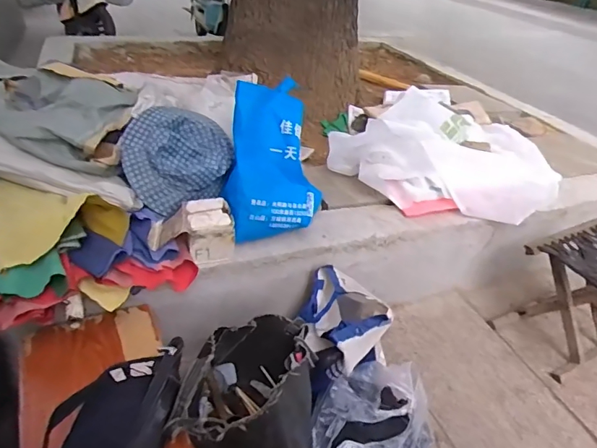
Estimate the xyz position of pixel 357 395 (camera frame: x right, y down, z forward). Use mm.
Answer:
(128, 372, 1002)

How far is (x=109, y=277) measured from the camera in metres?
0.95

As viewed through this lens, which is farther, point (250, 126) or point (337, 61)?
point (337, 61)

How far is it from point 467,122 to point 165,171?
97.7 cm

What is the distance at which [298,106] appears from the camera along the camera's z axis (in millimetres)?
1119

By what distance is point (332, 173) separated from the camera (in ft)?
5.05

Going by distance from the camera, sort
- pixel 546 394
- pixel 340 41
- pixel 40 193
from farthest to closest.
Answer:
pixel 340 41 > pixel 40 193 > pixel 546 394

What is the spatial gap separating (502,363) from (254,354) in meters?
0.66

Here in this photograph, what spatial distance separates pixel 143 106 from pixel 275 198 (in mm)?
496

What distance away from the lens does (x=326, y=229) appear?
48.08 inches

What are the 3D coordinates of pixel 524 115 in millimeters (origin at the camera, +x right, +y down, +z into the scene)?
(1109, -531, 2268)

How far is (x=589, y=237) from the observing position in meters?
1.24

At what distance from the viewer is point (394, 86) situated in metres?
2.73

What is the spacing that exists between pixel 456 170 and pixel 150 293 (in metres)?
0.89

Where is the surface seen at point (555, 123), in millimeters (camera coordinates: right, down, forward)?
(1222, -480, 2196)

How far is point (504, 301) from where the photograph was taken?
1.37 m

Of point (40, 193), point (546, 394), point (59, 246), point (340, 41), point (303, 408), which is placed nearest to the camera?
point (303, 408)

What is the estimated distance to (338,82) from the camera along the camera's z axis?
201.6cm

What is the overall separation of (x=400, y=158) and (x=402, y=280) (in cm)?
35.1

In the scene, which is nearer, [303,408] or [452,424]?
[303,408]

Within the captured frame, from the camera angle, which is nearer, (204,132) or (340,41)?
(204,132)

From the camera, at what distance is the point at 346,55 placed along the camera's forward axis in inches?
77.81

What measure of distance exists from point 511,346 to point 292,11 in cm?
140.4
